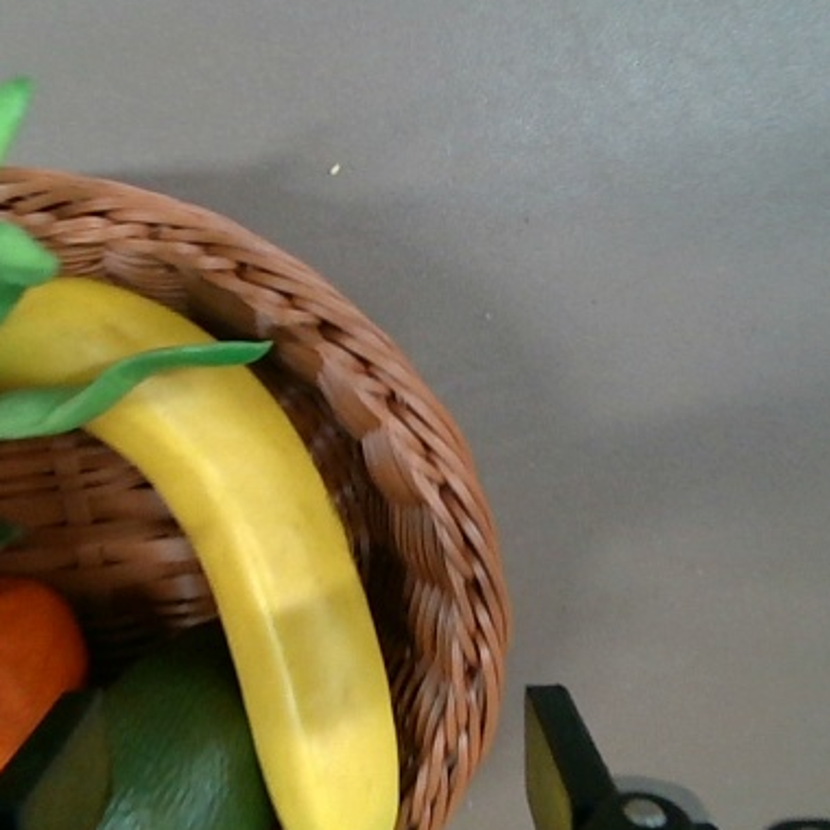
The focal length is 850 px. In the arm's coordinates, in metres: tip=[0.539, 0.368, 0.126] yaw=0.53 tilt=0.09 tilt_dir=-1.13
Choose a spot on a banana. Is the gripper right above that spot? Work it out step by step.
Banana: pixel (263, 560)
Going straight down, the gripper lands at: (331, 583)
Gap right in the image ≈ -0.017 m
Gap up in the image ≈ 0.008 m
Image right, in the arm's axes = (cos(yaw), sin(yaw)) = (cos(0.53), sin(0.53)) = (0.863, 0.506)
Image up, in the arm's axes = (-sin(yaw), cos(yaw)) = (-0.506, 0.863)
Move = gap right * image right + gap up * image up = -0.017 * (0.863, 0.506) + 0.008 * (-0.506, 0.863) = (-0.019, -0.002) m
New position = tip + move = (0.539, 0.368) + (-0.019, -0.002) = (0.520, 0.366) m
Length of the move = sqrt((-0.019)^2 + (-0.002)^2) = 0.019 m
Lined up (within 0.02 m)? 0.019 < 0.02, so yes
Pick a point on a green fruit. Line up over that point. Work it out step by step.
Green fruit: pixel (178, 809)
Going straight down, the gripper lands at: (331, 583)
Gap right in the image ≈ -0.041 m
Gap up in the image ≈ -0.057 m
Image right, in the arm's axes = (cos(yaw), sin(yaw)) = (cos(0.53), sin(0.53)) = (0.863, 0.506)
Image up, in the arm's axes = (-sin(yaw), cos(yaw)) = (-0.506, 0.863)
Move = gap right * image right + gap up * image up = -0.041 * (0.863, 0.506) + (-0.057) * (-0.506, 0.863) = (-0.007, -0.070) m
New position = tip + move = (0.539, 0.368) + (-0.007, -0.070) = (0.532, 0.298) m
Length of the move = sqrt((-0.007)^2 + (-0.070)^2) = 0.070 m
Lined up before the move (within 0.02 m)? 0.070 >= 0.02, so no
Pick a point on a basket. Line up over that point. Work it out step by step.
Basket: pixel (422, 514)
Going straight down, the gripper lands at: (331, 583)
Gap right in the image ≈ 0.025 m
Gap up in the image ≈ 0.018 m
Image right, in the arm's axes = (cos(yaw), sin(yaw)) = (cos(0.53), sin(0.53)) = (0.863, 0.506)
Image up, in the arm's axes = (-sin(yaw), cos(yaw)) = (-0.506, 0.863)
Move = gap right * image right + gap up * image up = 0.025 * (0.863, 0.506) + 0.018 * (-0.506, 0.863) = (0.012, 0.028) m
New position = tip + move = (0.539, 0.368) + (0.012, 0.028) = (0.551, 0.396) m
Length of the move = sqrt(0.012^2 + 0.028^2) = 0.030 m
Lined up before the move (within 0.02 m)? 0.030 >= 0.02, so no
